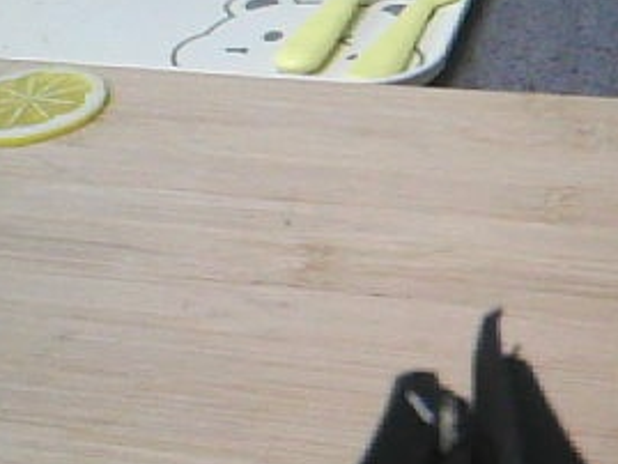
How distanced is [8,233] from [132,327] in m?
0.071

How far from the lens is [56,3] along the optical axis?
1.890 ft

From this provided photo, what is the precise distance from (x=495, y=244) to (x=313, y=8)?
0.746ft

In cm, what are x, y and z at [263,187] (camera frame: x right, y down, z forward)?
(-1.6, -1.6, 39.8)

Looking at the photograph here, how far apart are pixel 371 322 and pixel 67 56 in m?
0.254

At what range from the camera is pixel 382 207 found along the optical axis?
380mm

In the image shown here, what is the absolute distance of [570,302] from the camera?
0.330 m

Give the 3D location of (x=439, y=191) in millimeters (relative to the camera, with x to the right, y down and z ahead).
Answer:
(44, -14, 384)

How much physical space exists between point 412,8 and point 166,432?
28.2 cm

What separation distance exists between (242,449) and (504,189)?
0.441ft

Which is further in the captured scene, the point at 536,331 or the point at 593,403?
the point at 536,331

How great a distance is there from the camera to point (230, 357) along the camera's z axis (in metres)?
0.329

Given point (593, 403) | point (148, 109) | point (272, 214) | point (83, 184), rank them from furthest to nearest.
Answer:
point (148, 109) → point (83, 184) → point (272, 214) → point (593, 403)

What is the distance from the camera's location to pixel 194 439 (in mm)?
306

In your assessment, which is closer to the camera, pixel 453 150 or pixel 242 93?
pixel 453 150

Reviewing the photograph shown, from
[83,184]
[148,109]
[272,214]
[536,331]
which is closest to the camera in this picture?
[536,331]

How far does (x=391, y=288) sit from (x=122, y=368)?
8.1cm

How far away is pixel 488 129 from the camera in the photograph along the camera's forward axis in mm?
413

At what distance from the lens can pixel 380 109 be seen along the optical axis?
0.434 m

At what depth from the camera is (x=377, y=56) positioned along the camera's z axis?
487 mm

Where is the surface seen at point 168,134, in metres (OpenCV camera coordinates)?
(-0.052, -0.037, 0.434)

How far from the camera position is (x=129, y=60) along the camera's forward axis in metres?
0.517

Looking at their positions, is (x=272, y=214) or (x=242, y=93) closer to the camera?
(x=272, y=214)
